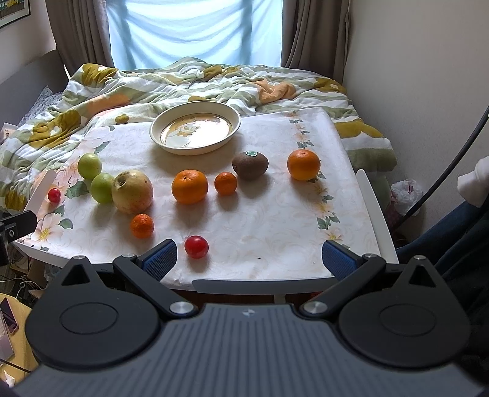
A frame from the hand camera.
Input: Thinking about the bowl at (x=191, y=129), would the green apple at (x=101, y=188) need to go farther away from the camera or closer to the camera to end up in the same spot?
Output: Farther
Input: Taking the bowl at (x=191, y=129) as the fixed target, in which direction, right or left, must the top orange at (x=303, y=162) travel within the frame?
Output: Left
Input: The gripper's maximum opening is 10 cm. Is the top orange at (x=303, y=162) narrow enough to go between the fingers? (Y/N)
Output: Y
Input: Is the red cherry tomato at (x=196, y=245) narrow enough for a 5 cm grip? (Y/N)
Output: Y
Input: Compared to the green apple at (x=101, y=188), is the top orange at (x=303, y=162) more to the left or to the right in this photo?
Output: Right
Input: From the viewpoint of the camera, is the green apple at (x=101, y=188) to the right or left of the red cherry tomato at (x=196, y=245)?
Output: Left
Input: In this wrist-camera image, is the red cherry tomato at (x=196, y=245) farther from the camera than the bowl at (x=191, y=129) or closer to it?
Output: Closer
